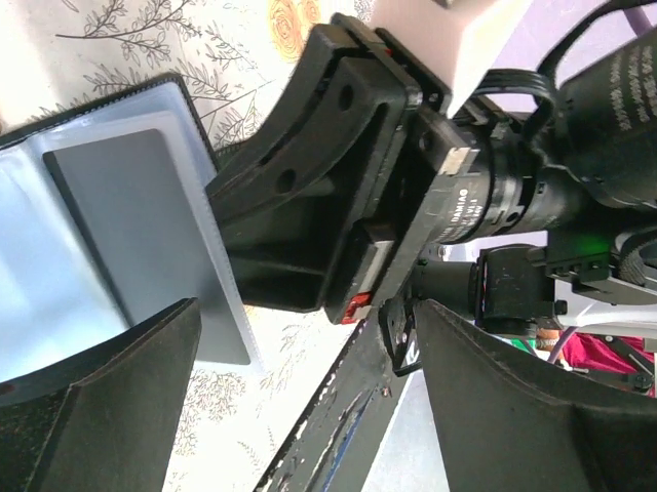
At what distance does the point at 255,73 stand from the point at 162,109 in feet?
0.255

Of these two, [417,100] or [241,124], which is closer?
[417,100]

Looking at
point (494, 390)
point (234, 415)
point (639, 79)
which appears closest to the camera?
point (494, 390)

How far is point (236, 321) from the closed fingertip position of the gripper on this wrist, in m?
0.026

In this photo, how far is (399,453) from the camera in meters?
0.460

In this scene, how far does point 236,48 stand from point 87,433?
8.63 inches

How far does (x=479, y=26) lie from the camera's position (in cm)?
12.2

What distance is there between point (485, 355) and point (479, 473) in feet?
0.082

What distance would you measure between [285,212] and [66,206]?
80 millimetres

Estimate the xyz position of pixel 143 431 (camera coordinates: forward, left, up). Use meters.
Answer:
(0.097, 0.042, -0.042)

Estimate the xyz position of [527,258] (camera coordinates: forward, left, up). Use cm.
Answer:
(41.2, -18.4, -1.2)

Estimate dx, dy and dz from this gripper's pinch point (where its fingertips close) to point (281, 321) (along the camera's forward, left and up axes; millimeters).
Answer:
(130, 23, -27)

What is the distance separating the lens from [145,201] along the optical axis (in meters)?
0.137

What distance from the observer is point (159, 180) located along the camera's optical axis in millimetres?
130

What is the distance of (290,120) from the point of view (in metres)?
0.151

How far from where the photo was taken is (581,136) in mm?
160

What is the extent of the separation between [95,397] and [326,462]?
290 millimetres

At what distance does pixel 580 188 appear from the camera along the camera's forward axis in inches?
7.61

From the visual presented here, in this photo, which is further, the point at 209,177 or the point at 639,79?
the point at 209,177

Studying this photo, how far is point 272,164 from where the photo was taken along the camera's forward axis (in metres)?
0.149

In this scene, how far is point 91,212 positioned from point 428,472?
1.781ft

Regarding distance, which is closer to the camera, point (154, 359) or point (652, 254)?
point (154, 359)

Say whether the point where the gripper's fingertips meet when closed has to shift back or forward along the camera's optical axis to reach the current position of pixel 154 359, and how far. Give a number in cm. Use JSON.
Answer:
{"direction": "back", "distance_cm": 4.5}

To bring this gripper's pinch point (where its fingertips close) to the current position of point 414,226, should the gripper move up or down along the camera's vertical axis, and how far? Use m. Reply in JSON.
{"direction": "up", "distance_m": 0.027}

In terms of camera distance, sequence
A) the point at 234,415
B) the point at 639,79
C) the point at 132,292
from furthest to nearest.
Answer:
the point at 234,415
the point at 132,292
the point at 639,79

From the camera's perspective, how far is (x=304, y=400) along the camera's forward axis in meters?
0.303

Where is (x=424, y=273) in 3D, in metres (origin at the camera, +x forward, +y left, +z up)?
(0.472, -0.101, -0.029)
